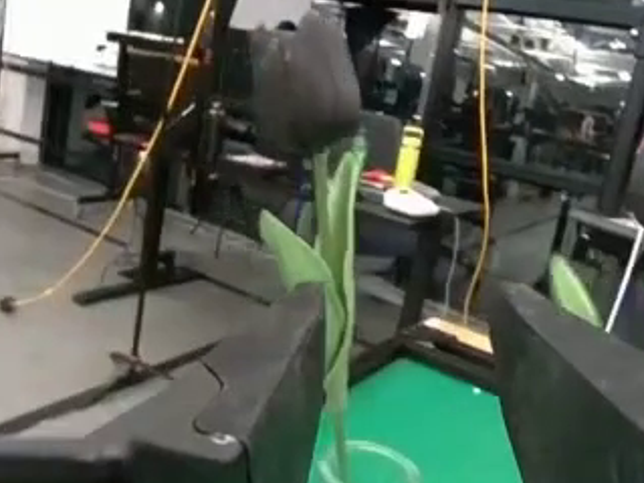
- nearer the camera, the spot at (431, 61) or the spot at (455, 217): The spot at (455, 217).
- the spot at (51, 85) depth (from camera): 4.69m.
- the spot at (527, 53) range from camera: 3.40m.
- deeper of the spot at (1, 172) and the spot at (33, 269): The spot at (1, 172).
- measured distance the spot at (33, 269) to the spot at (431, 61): 2.24m.
